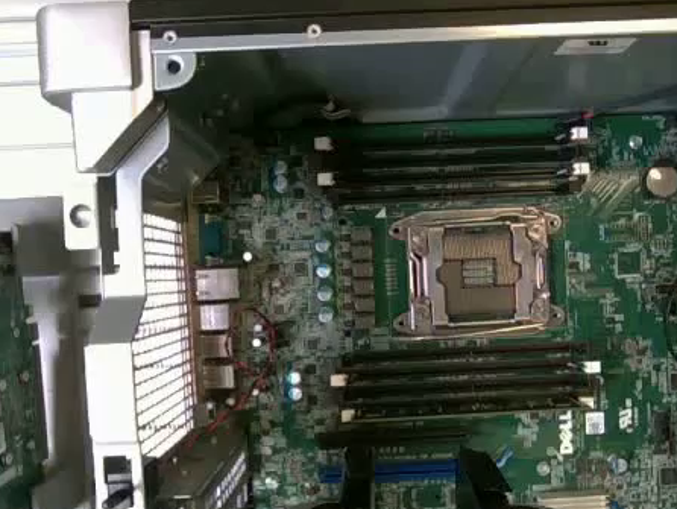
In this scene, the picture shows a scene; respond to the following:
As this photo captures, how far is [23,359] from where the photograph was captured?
34.7cm

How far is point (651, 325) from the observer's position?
343 mm

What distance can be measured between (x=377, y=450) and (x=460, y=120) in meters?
0.202

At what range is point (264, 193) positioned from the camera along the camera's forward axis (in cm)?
36.1

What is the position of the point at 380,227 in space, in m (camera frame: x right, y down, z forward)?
(0.025, -0.016, 0.356)

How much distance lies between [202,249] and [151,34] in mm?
152

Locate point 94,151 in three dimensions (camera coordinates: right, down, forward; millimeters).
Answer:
(-85, -36, 218)

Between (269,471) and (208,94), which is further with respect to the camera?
(269,471)

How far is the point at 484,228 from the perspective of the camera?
1.149ft

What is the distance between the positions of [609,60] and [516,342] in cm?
16.3

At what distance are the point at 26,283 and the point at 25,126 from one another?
98 millimetres

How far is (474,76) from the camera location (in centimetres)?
27.5

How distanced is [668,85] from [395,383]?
21.4cm

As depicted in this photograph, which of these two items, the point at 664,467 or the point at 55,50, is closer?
the point at 55,50

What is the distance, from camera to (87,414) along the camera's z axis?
0.378 metres

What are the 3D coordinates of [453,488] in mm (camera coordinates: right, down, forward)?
(69, 140, 346)

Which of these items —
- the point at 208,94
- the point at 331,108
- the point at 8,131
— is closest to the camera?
the point at 208,94

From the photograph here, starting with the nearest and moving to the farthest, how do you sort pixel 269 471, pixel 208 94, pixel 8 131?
pixel 208 94
pixel 269 471
pixel 8 131

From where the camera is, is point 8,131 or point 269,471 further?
point 8,131

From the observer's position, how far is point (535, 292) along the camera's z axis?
1.131 feet

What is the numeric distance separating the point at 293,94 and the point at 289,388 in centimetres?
16.7

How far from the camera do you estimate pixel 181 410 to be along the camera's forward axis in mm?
302

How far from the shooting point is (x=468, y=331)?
0.348m
